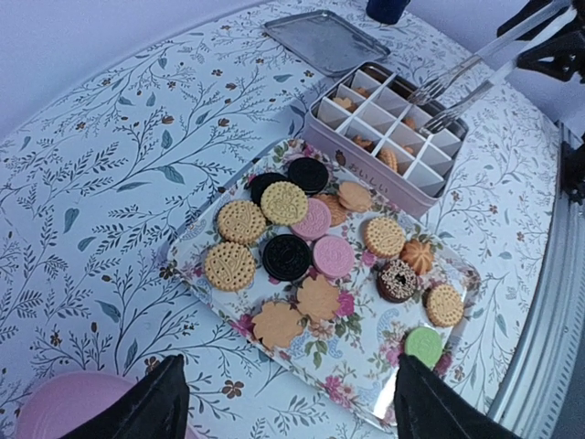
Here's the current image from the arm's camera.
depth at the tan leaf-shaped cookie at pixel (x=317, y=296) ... 11.0 inches.
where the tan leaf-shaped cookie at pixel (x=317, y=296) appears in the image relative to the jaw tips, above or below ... Above.
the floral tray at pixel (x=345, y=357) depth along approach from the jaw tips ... 4.9 inches.
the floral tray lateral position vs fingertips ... Right 2.0 inches.
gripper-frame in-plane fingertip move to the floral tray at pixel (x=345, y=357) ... Right 2.0 inches; down 5.9 inches.
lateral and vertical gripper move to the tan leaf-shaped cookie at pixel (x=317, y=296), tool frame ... Right 0.9 inches; down 3.9 inches.
